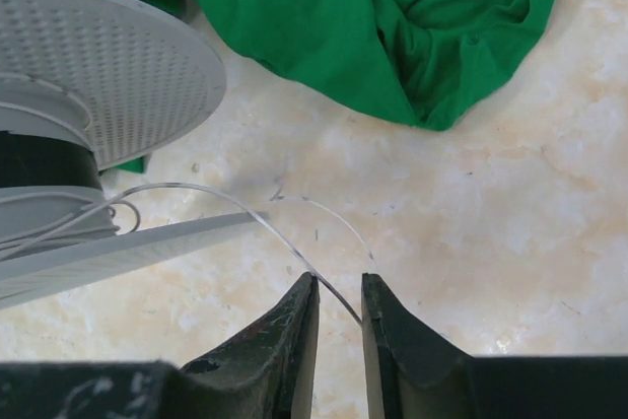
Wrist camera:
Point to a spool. (75, 65)
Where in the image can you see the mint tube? Not visible.
